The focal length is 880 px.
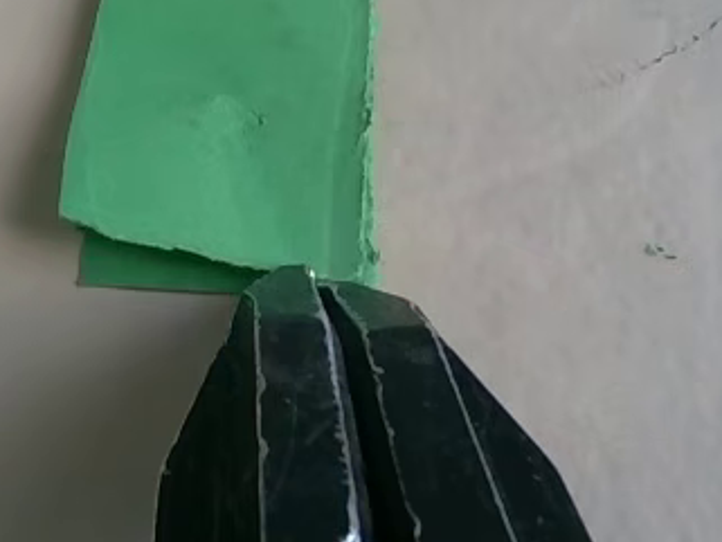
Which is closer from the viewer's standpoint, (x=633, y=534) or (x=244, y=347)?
(x=244, y=347)

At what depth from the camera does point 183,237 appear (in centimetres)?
10.6

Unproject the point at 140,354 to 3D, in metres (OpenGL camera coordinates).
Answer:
(-0.026, -0.010, -0.103)

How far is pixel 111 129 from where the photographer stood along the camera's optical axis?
0.109 meters

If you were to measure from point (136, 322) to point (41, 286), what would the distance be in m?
0.012

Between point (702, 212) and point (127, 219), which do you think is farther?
point (702, 212)

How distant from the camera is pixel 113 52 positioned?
11.4 cm

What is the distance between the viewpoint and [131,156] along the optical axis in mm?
108

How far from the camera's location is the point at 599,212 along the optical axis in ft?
0.403

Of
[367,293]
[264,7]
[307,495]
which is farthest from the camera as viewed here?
[264,7]

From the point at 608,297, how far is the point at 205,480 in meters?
0.070

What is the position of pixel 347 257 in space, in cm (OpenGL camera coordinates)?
(-0.2, 0.2, -11.1)

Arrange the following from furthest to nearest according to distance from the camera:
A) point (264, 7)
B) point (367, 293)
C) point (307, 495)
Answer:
point (264, 7) → point (367, 293) → point (307, 495)

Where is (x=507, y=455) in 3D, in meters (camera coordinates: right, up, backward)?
(0.011, -0.014, -0.071)

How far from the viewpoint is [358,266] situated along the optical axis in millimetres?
112

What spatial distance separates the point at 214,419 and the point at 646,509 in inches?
2.45

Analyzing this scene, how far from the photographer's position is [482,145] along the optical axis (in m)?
0.123

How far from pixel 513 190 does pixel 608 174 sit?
14 millimetres

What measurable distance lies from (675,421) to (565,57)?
53mm

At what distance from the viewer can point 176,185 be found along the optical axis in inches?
4.27

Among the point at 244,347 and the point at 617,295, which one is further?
the point at 617,295

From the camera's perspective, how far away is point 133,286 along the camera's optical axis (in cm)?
10.5
